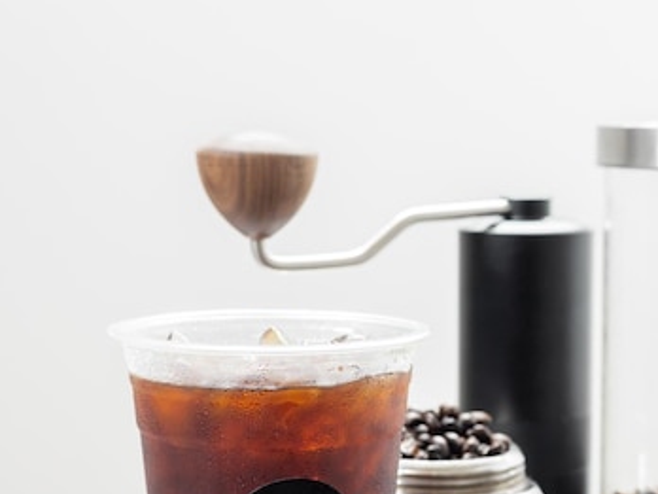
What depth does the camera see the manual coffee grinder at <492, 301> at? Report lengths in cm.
111.7 cm
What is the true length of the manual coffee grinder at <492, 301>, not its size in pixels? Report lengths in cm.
20.1 cm
